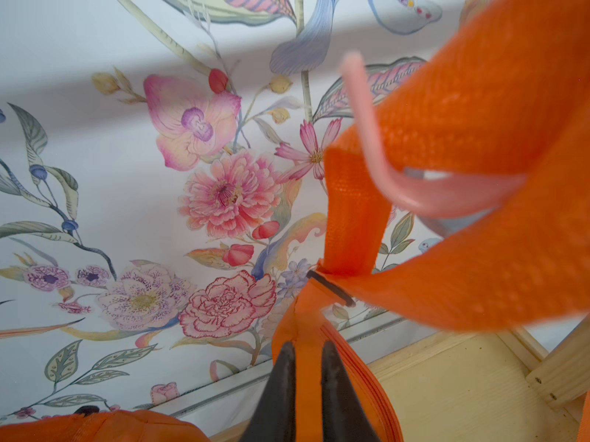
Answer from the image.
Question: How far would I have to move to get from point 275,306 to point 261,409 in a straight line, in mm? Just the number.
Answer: 374

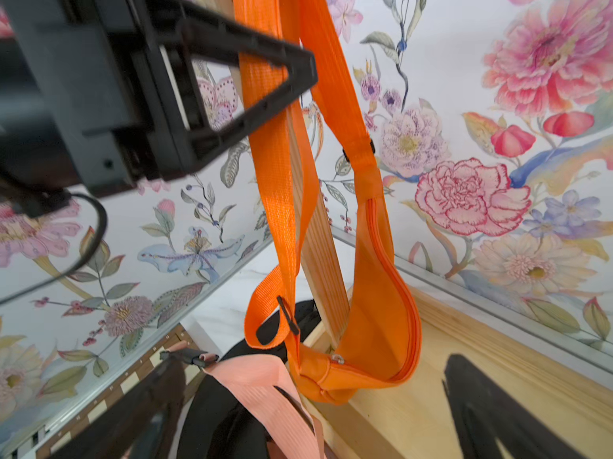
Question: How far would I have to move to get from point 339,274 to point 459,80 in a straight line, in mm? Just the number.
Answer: 272

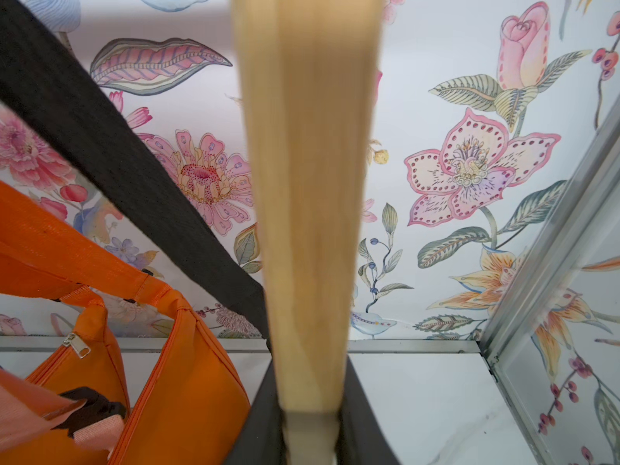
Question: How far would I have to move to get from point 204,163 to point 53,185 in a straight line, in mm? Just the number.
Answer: 213

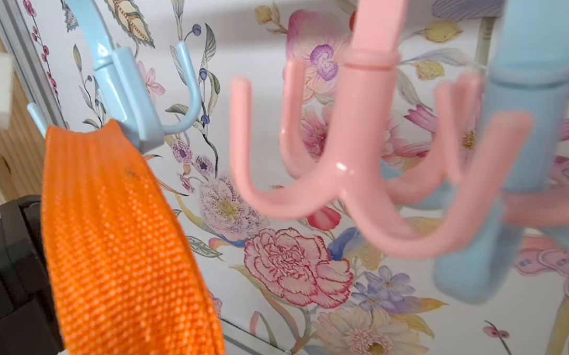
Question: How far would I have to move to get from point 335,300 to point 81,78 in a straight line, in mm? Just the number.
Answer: 484

